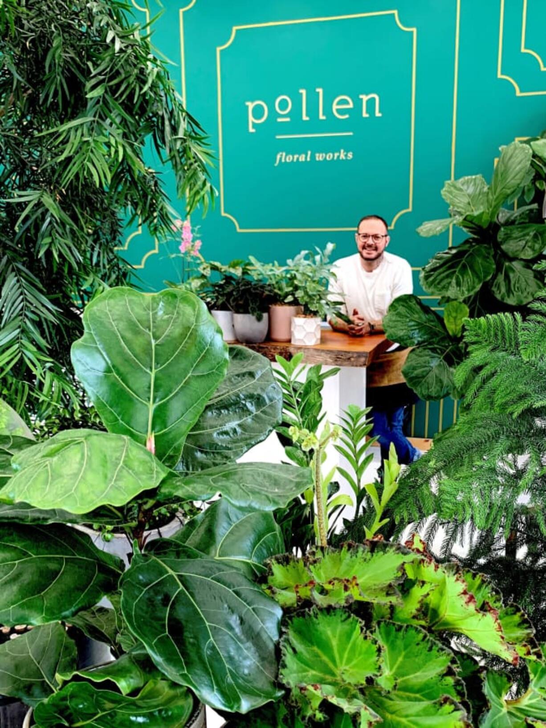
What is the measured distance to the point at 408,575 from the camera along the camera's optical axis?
1.29ft

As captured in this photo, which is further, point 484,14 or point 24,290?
point 484,14

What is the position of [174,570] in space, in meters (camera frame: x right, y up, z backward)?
(-0.06, -0.13, -0.39)

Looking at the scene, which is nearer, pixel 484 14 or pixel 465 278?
pixel 465 278

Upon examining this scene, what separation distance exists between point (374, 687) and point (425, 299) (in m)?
3.95

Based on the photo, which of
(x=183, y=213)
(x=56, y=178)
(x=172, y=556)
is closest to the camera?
(x=172, y=556)

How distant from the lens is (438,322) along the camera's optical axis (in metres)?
0.98

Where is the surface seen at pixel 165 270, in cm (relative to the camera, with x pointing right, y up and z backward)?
(-86, 75, -487)

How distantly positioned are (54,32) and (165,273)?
3883 mm

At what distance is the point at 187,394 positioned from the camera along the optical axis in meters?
0.40

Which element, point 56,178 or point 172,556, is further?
point 56,178

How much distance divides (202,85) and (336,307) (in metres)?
2.72

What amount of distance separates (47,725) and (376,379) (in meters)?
3.10

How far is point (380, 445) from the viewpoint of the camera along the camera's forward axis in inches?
143

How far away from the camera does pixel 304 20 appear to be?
14.0 ft

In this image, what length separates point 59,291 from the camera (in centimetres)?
125

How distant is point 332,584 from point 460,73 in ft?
14.1

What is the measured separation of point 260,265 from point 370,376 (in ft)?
3.38

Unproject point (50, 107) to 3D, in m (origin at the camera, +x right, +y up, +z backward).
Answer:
(-0.42, 0.48, -1.15)

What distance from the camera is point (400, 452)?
3.62m

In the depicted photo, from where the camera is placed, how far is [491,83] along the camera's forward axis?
3.95 meters

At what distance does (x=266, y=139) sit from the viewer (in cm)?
448

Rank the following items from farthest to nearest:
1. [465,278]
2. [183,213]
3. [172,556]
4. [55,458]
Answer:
1. [183,213]
2. [465,278]
3. [172,556]
4. [55,458]
